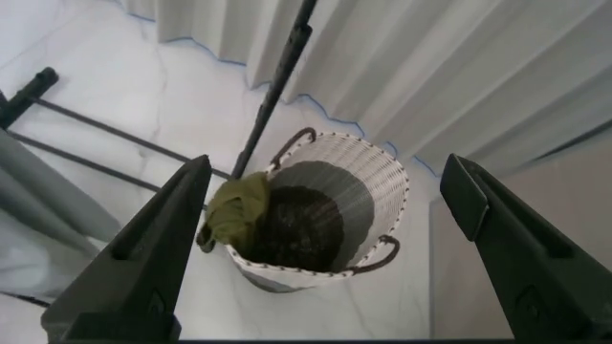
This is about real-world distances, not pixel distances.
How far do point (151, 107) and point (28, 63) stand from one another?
1.395 feet

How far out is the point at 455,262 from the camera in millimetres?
1235

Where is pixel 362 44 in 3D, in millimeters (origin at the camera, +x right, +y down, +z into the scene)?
(218, -479, 1145)

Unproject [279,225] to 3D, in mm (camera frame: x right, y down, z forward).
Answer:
(-88, 188, 1131)

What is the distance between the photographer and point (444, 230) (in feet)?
4.48

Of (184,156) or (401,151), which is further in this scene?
(401,151)

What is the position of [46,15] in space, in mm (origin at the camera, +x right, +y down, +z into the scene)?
(-997, -612, 1184)

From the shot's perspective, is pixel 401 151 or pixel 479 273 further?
pixel 401 151

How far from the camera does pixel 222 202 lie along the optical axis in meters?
0.62

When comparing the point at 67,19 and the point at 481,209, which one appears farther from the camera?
the point at 67,19

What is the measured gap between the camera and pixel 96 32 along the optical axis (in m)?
1.23

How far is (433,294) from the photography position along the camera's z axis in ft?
4.11

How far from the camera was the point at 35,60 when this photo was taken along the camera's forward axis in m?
1.09

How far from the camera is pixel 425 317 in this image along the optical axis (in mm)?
1207

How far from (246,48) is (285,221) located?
2.526 ft

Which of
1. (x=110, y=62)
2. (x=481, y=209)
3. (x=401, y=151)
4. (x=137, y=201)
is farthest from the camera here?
(x=401, y=151)

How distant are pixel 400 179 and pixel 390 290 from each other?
54.6cm

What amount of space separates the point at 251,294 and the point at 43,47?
117.2 cm

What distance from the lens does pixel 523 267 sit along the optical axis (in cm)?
13.2

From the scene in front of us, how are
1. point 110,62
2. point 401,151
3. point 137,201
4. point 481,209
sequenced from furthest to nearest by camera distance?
1. point 401,151
2. point 110,62
3. point 137,201
4. point 481,209

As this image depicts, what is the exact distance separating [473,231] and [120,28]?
1547 millimetres

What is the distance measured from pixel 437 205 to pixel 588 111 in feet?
2.14

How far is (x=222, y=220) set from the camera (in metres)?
0.61
